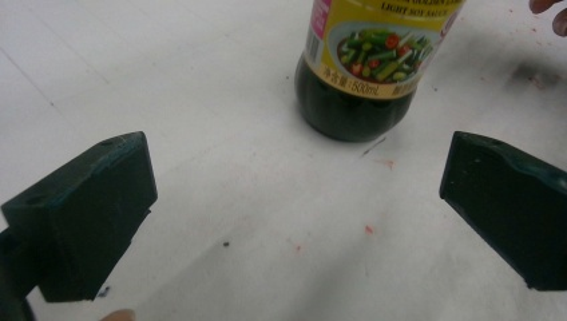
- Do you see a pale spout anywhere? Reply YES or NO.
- NO
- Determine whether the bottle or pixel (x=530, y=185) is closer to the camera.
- pixel (x=530, y=185)
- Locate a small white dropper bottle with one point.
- This photo doesn't show any small white dropper bottle.
